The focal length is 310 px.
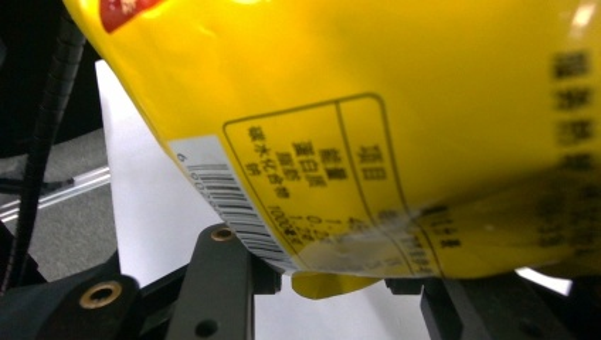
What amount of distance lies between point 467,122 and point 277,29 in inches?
1.00

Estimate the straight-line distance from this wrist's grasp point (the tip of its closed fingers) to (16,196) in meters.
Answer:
1.332

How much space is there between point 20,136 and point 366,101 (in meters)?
1.345

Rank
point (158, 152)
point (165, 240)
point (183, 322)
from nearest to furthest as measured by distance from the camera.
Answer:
point (183, 322)
point (165, 240)
point (158, 152)

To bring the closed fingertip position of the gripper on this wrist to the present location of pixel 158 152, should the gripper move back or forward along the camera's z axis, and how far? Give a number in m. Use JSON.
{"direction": "forward", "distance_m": 0.119}

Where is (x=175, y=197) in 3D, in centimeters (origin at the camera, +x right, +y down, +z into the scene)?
(-8.1, 1.8, 20.1)

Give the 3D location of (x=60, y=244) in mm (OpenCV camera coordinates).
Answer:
(-741, 229, 946)

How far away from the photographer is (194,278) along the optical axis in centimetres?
6.5

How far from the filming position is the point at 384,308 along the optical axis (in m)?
0.143

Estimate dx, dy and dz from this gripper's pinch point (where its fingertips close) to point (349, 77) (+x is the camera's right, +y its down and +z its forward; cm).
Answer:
(-0.3, -2.0, -7.5)

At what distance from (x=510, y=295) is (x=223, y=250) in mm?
61

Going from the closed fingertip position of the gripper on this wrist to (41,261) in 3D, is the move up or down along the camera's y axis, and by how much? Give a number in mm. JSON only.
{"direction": "down", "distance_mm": 263}

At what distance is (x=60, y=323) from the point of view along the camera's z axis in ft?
0.172

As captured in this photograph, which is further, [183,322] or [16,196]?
[16,196]

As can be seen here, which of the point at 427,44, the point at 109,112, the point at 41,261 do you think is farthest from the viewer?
the point at 41,261

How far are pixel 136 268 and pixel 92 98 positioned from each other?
3.454 ft

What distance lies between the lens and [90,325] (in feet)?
0.171

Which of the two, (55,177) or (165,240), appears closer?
(165,240)

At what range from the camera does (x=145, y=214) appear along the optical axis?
0.194 meters

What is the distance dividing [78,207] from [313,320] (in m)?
1.160

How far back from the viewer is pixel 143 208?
19.7 centimetres

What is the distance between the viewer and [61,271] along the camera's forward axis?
893 millimetres

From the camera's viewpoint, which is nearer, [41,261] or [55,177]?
[41,261]

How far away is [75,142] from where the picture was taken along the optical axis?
1177 mm

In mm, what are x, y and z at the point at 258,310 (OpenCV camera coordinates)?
(-20, 68, 148)

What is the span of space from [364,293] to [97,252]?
1.026 metres

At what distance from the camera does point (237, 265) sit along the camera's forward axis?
2.73 inches
